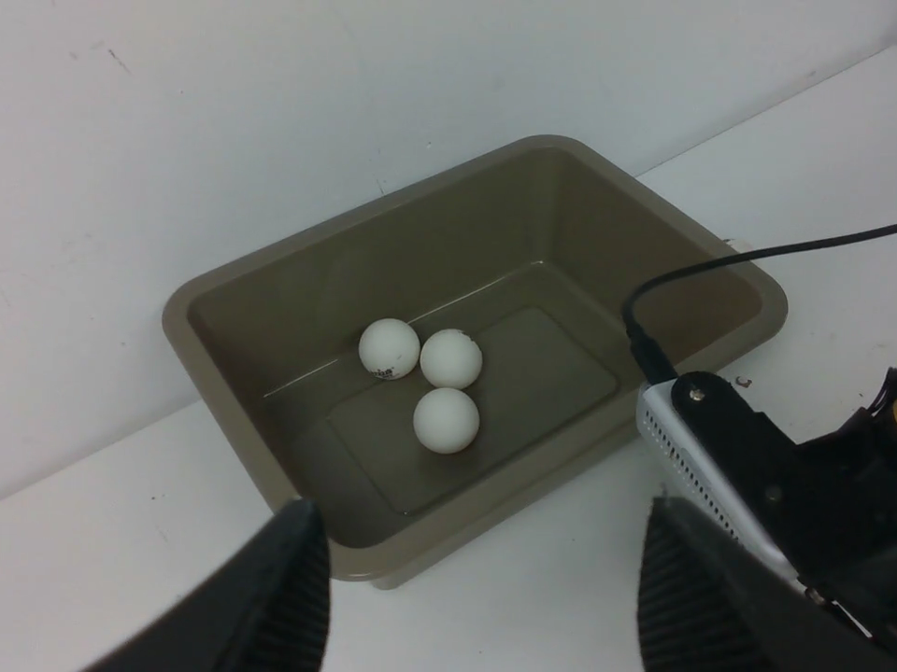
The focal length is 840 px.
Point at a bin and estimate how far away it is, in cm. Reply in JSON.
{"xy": [518, 210], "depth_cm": 59.4}
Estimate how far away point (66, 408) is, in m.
0.498
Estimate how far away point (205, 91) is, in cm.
42.6
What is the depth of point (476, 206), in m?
0.566
